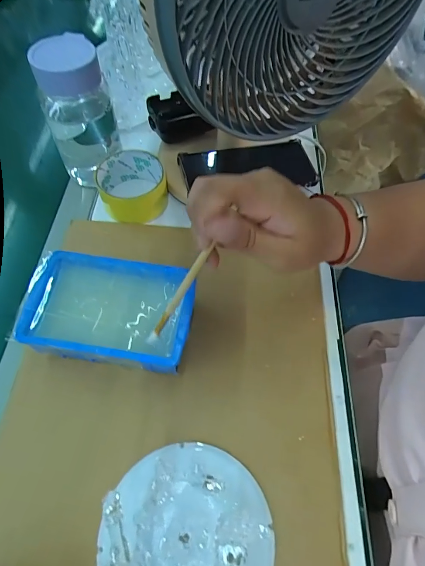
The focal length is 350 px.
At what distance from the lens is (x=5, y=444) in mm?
315

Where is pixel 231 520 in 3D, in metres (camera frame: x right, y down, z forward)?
(0.014, 0.182, 0.269)

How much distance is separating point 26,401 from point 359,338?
409 mm

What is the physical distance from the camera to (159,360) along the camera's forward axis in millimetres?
294

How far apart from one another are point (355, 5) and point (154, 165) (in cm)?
26.0

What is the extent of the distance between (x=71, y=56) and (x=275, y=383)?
383 millimetres

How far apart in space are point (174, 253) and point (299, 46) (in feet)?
0.82

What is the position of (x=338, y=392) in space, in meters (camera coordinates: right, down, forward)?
(0.121, 0.105, 0.335)

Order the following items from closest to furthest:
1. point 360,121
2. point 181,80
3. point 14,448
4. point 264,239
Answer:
point 264,239
point 181,80
point 14,448
point 360,121

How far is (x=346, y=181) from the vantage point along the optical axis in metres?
0.96

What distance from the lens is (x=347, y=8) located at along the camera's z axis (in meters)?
0.27

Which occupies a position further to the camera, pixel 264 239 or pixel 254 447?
pixel 254 447

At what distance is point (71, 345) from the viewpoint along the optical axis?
0.979 ft

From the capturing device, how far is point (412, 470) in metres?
0.22

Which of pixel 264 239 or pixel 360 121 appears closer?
pixel 264 239

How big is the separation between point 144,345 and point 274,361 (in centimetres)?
13.1

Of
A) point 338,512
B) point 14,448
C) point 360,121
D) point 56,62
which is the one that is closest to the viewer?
point 338,512

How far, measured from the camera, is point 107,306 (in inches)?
13.13

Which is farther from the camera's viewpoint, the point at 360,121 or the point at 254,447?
the point at 360,121

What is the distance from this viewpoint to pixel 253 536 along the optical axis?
266 millimetres

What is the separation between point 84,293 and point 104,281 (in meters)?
0.02

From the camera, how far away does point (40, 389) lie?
1.123 ft

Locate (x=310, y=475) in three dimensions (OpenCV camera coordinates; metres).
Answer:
(0.083, 0.164, 0.298)
